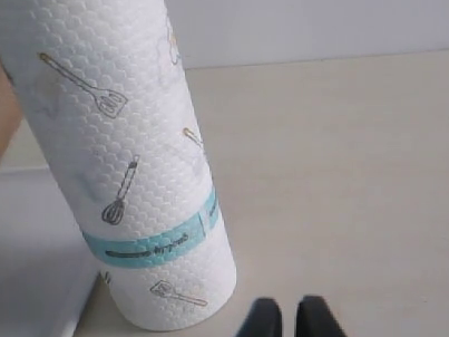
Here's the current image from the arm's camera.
From the camera's view, to sweep the roll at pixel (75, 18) away from the gripper, do you sweep to the right? Answer: no
Which way should the camera pan to push the roll out of the frame as quickly as possible: right or left? Answer: right
